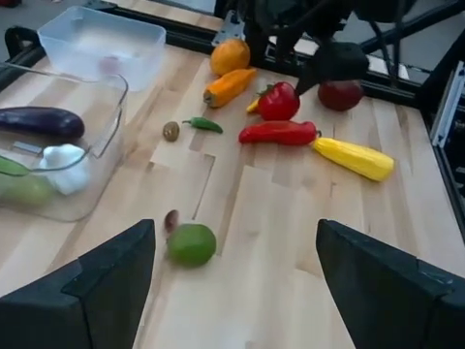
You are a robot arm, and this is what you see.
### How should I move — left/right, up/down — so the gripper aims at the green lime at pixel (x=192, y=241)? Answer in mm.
29 mm left, 121 mm down

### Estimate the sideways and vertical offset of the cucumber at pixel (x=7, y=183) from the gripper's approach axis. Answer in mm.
233 mm left, 68 mm down

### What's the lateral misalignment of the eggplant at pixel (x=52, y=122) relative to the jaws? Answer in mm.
220 mm left

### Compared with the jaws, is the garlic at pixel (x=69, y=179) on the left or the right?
Left

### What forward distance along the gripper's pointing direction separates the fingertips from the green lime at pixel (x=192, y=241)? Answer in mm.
191 mm

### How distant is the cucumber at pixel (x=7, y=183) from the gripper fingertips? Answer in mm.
330 mm

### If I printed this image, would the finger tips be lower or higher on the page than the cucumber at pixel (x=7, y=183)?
Lower

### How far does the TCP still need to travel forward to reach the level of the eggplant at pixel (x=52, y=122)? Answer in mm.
320 mm

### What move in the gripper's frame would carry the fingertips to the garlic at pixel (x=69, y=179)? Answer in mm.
176 mm left, 73 mm down, 248 mm forward

